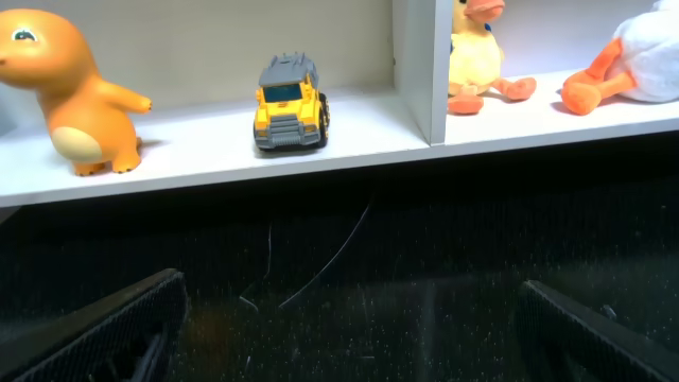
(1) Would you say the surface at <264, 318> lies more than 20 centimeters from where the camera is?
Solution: yep
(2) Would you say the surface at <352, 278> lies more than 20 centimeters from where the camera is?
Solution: yep
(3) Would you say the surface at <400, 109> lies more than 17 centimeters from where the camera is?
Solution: yep
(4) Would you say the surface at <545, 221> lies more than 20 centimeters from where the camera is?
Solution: yep
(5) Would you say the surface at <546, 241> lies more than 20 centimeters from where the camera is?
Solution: yep
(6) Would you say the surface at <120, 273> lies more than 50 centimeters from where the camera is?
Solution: nope
